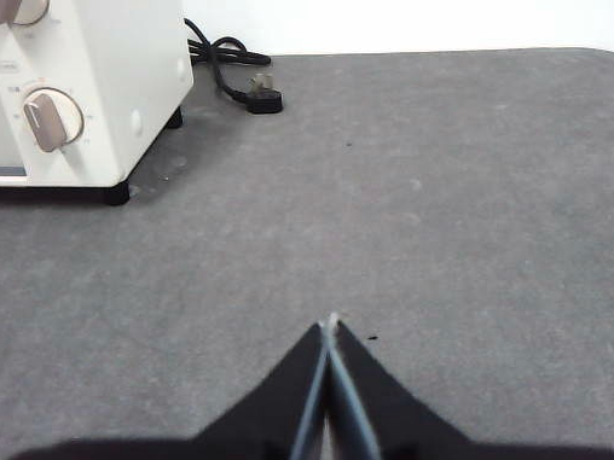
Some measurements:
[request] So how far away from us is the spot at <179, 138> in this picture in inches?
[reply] 20.1 inches
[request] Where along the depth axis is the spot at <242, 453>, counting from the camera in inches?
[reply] 2.2 inches
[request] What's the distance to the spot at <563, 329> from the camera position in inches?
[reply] 11.4 inches
